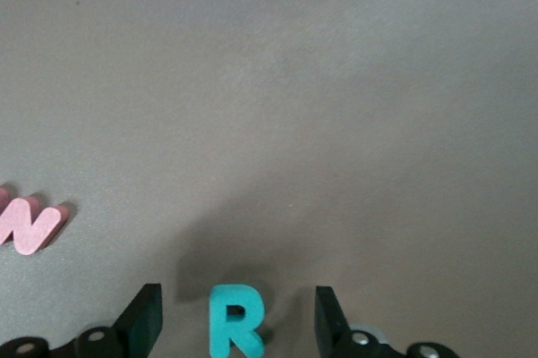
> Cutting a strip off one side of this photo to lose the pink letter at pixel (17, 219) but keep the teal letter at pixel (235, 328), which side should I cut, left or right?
left
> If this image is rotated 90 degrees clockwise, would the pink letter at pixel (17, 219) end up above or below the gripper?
above
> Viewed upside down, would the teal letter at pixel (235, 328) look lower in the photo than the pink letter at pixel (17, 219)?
no
